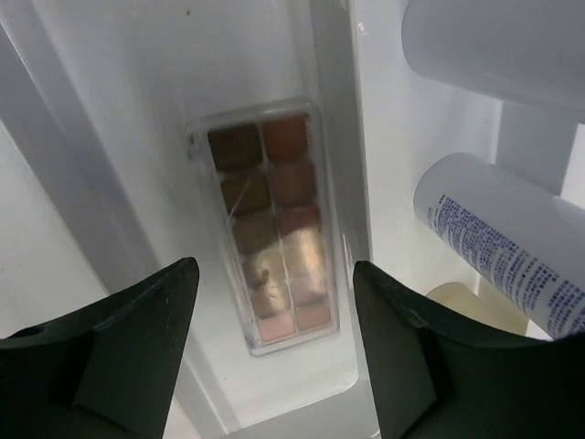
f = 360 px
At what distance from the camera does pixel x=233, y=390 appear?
22.0 cm
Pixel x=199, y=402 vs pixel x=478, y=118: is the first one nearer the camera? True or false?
False
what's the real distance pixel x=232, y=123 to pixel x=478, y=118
11.8 cm
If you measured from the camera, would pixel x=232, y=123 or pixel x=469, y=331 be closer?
Pixel x=469, y=331
